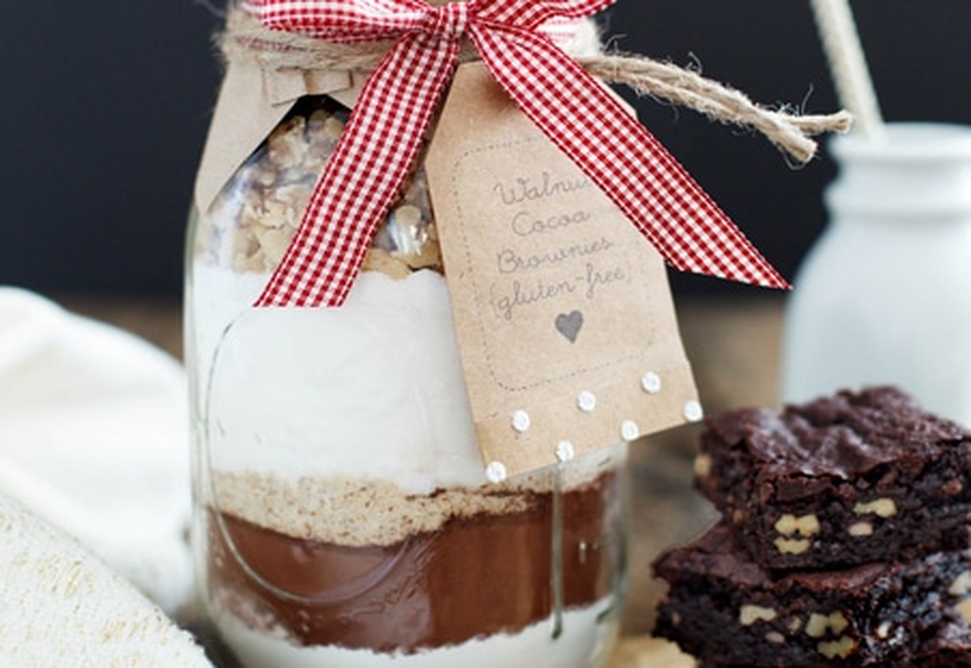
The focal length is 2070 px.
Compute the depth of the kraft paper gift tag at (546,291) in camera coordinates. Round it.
about 40 centimeters

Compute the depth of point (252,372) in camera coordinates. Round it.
about 41 centimeters

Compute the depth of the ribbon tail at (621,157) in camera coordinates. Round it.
about 41 centimeters

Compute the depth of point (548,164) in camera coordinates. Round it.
about 41 centimeters

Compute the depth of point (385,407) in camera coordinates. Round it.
about 40 centimeters

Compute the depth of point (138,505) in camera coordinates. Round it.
about 52 centimeters

